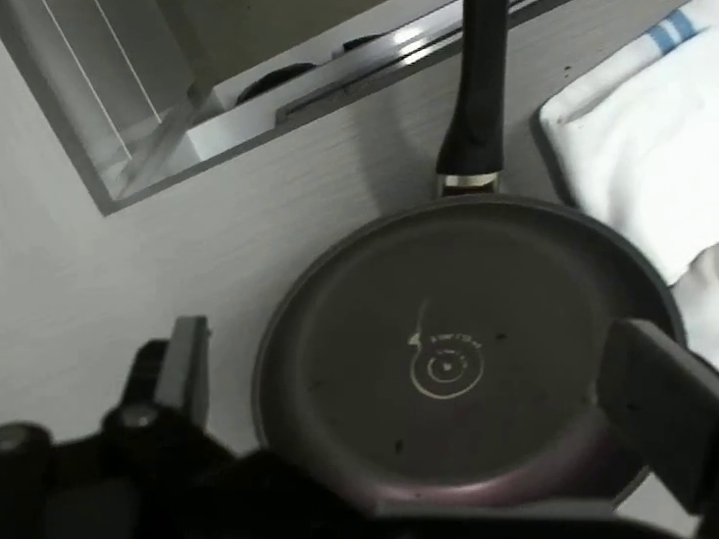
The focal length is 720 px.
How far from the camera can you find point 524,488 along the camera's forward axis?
0.642 m

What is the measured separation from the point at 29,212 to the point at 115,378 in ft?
0.524

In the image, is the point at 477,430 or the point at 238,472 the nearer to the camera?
the point at 238,472

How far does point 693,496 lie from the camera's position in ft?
0.457

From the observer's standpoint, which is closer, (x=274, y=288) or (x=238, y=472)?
(x=238, y=472)

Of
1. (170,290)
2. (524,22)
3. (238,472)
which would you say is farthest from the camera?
(170,290)

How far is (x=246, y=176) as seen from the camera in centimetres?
54.1

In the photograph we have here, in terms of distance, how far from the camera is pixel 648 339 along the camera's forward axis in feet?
0.514

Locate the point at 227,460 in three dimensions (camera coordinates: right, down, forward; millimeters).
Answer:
(-19, 28, 102)

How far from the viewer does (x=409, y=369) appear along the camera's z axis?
1.998 ft

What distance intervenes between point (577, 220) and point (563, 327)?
0.375 ft

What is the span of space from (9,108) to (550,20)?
39.0 centimetres

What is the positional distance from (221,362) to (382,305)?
0.144 m

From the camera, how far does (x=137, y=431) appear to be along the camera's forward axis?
0.351 ft

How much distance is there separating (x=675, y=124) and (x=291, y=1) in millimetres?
989

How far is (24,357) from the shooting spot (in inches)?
23.04

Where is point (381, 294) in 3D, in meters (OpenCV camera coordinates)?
(0.016, 0.020, 0.581)

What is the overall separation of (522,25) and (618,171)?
4.70 inches

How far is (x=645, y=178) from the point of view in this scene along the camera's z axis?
52.3 centimetres

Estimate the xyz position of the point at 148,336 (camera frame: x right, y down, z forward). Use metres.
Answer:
(-0.177, 0.056, 0.586)

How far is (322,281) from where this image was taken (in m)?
0.555

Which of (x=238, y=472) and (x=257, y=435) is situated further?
(x=257, y=435)

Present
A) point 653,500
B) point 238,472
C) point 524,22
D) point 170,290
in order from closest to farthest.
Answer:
point 238,472
point 524,22
point 170,290
point 653,500
